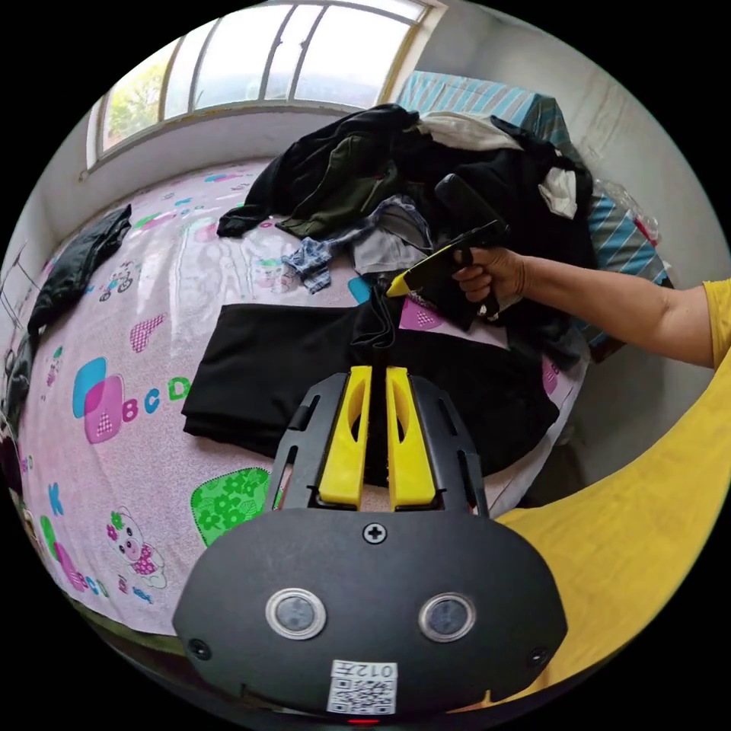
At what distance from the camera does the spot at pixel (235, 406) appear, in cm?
The camera is 32 cm from the spot at pixel (235, 406).
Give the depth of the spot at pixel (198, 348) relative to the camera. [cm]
About 37 cm from the camera.
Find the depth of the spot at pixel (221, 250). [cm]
Depth: 54 cm.
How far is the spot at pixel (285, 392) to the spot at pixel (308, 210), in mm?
Best guess: 682 mm.
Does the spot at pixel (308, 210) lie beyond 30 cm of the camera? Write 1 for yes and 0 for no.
1
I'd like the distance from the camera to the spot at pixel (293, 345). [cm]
I'd say 40 cm.
